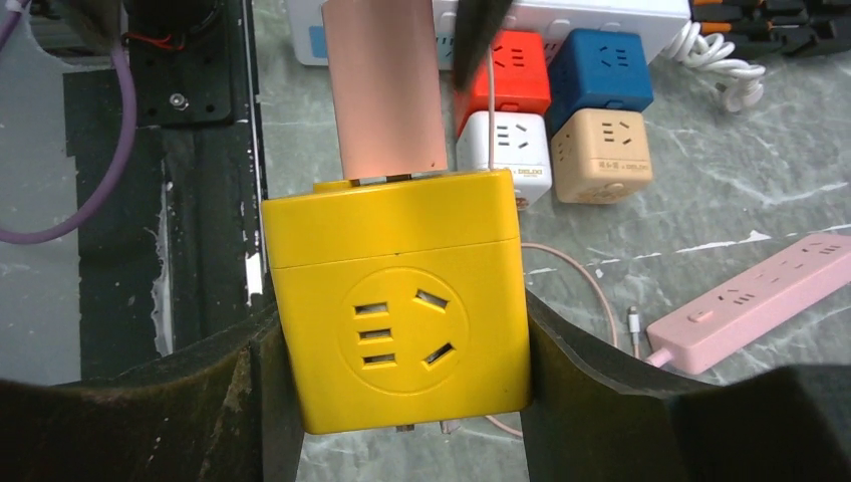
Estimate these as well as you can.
> To get the pink rectangular plug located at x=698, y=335 to the horizontal middle of the wrist-camera image, which way does it need to be moved sideways?
left
> Looking at the picture, is the yellow plastic cube socket down or up from the pink rectangular plug? Just say which.
up
> Which side of the image would the yellow plastic cube socket move toward on its way to the pink rectangular plug, the left or the right?
right
